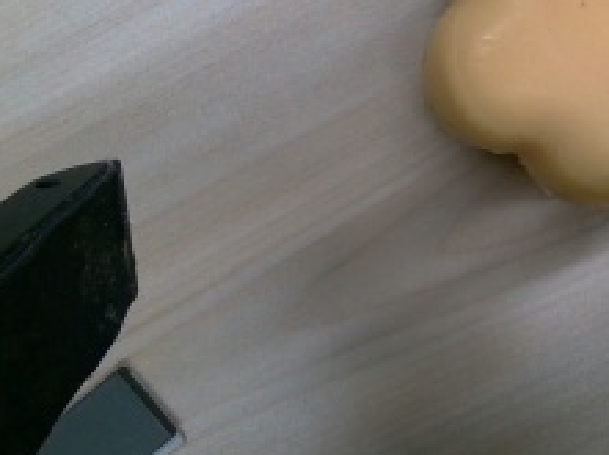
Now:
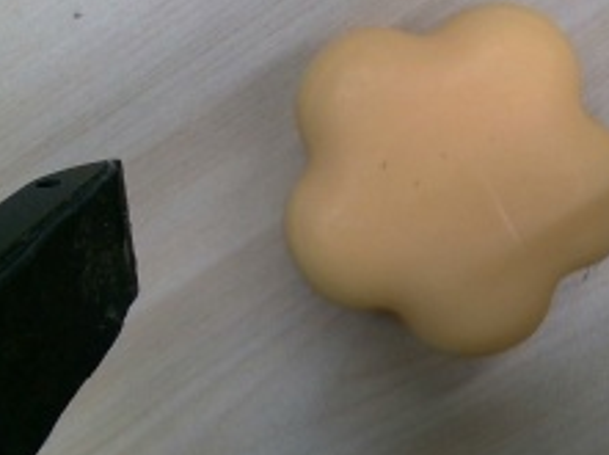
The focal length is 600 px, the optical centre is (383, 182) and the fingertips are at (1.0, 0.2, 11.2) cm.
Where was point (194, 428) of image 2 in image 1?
[284, 291]
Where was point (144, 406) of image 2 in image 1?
[236, 264]
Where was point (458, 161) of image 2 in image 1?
out of view
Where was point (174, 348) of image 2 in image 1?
[273, 206]
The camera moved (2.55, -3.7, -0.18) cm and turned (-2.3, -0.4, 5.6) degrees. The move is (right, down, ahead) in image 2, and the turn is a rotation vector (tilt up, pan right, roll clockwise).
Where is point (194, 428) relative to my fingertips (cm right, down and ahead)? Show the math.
In image 1: (284, 291)
Lens distortion: small
Corrected for the turn = (284, 291) rotated by (2.3, 0.4, -5.6) degrees = (299, 275)
Parallax in y = 275 − 428 = -153 px
Pixels from centre = 275 − 182 = 93 px
Depth = (focal length × move down − pixels from centre × move ahead) ÷ parallax = (600 × (-3.7) − 93 × (-0.18)) ÷ (-153) = (-2220 − (-16.74)) ÷ (-153) = -2203.26 ÷ (-153) = 14.4 cm
Right of the camera = (x − centre x) × depth ÷ focal length = (194 − 383) × 14.4 ÷ 600 = -4.5 cm
Down from the camera = (y − centre y) × depth ÷ focal length = (428 − 182) × 14.4 ÷ 600 = 5.9 cm
From the fingertips = (right, down, depth) − fingertips = (-4.5, 5.9, 14.4) − (1.0, 0.2, 11.2) = (-5.5, 5.7, 3.2) cm
Between the fingers? no
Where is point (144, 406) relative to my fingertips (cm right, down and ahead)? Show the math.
In image 1: (236, 264)
Lens distortion: small
Corrected for the turn = (236, 264) rotated by (2.3, 0.4, -5.6) degrees = (249, 253)
Parallax in y = 253 − 406 = -153 px
Pixels from centre = 253 − 182 = 71 px
Depth = (focal length × move down − pixels from centre × move ahead) ÷ parallax = (600 × (-3.7) − 71 × (-0.18)) ÷ (-153) = (-2220 − (-12.78)) ÷ (-153) = -2207.22 ÷ (-153) = 14.4 cm
Right of the camera = (x − centre x) × depth ÷ focal length = (144 − 383) × 14.4 ÷ 600 = -5.7 cm
Down from the camera = (y − centre y) × depth ÷ focal length = (406 − 182) × 14.4 ÷ 600 = 5.4 cm
From the fingertips = (right, down, depth) − fingertips = (-5.7, 5.4, 14.4) − (1.0, 0.2, 11.2) = (-6.7, 5.2, 3.2) cm
Between the fingers? no
